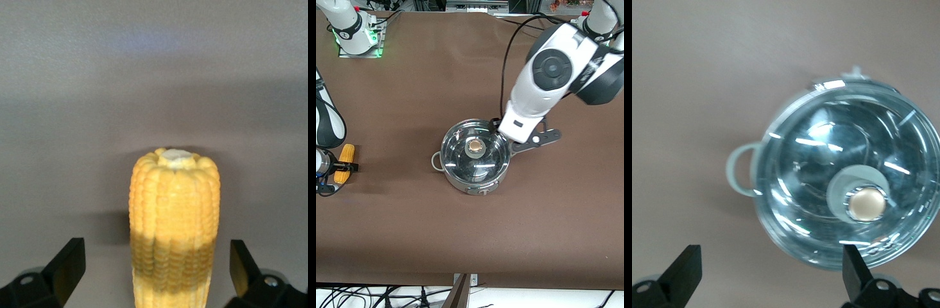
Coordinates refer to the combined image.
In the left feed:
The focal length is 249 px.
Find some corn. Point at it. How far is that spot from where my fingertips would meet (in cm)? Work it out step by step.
Where the fingertips would meet: at (159, 245), depth ≈ 16.4 cm
Corn: at (175, 211), depth ≈ 12.2 cm
Forward = object depth − fingertip depth = 12.2 − 16.4 = -4.2 cm
Right of the fingertips ≈ 1.0 cm
Down from the fingertips ≈ -3.2 cm
Straight-line distance = √(forward² + right² + down²) = √((-4.2)² + 1.0² + (-3.2)²) = 5.4 cm
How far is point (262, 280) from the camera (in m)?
0.105
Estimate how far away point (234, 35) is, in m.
0.137
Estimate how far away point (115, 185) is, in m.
0.166
